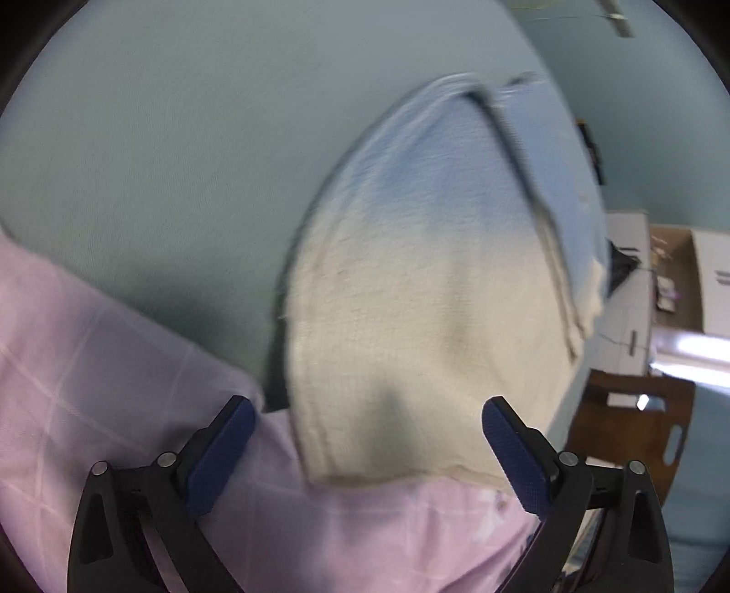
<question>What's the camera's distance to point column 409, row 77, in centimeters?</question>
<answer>13.2</answer>
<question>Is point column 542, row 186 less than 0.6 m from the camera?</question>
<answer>Yes</answer>
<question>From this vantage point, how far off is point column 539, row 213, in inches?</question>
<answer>9.6</answer>
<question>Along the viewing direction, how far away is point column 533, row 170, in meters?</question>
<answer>0.229</answer>
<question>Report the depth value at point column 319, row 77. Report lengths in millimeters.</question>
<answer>102</answer>
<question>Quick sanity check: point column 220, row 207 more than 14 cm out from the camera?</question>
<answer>No</answer>
